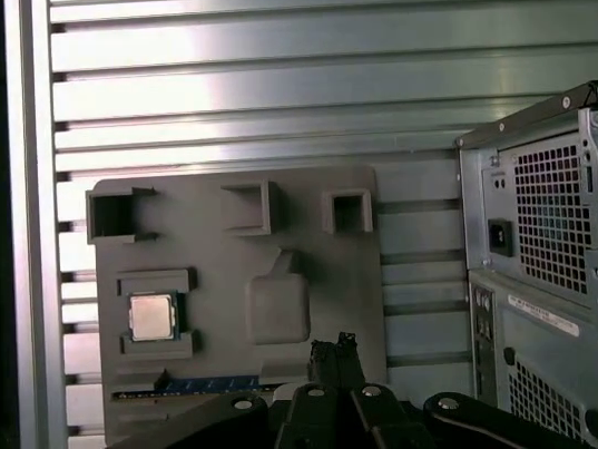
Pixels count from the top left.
A gripper closing on the small square silver-topped cpu near (152,310) needs an opening of about thirty-four millimetres.
In this image, the depth of the small square silver-topped cpu near (152,310) is roughly three hundred twenty-six millimetres.
